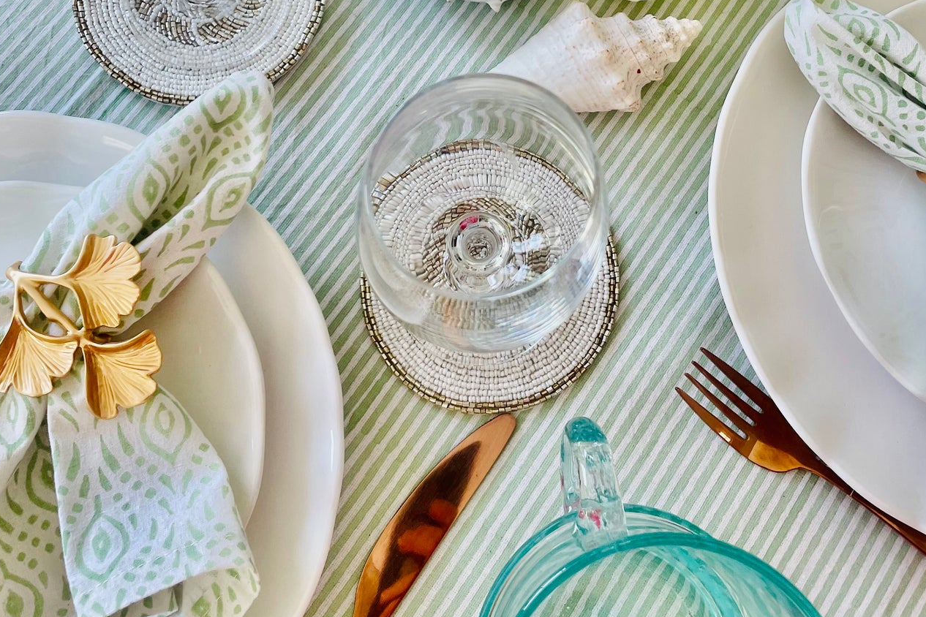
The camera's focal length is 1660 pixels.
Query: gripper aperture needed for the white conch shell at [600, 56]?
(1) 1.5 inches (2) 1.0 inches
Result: 1
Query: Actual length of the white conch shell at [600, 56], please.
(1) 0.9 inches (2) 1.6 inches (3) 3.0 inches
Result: 3
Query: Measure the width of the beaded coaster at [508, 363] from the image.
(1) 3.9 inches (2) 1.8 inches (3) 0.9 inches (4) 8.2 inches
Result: 1
